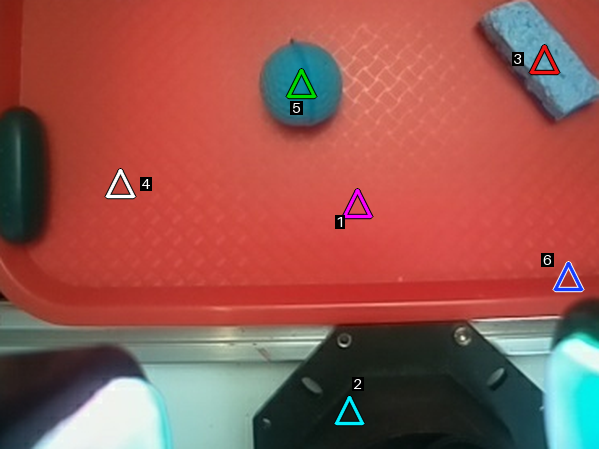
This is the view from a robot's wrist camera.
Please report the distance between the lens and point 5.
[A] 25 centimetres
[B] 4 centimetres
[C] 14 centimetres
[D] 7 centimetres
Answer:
[A] 25 centimetres
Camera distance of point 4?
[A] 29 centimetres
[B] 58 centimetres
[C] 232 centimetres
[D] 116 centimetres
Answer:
[A] 29 centimetres
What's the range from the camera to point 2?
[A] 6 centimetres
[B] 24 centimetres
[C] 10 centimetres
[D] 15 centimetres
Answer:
[B] 24 centimetres
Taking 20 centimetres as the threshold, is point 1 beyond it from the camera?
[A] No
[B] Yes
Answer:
[B] Yes
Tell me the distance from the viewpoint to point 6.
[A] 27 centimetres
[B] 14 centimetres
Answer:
[A] 27 centimetres
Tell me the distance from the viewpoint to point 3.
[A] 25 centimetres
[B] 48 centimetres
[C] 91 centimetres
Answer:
[A] 25 centimetres
